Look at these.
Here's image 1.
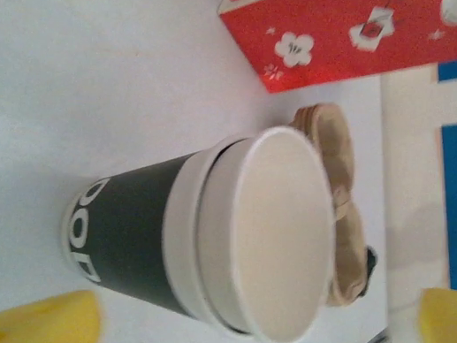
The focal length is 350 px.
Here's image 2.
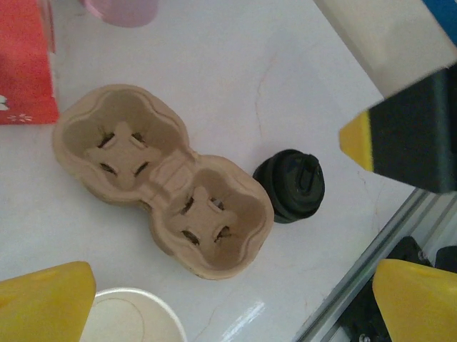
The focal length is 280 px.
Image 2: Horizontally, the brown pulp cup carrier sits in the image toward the left.
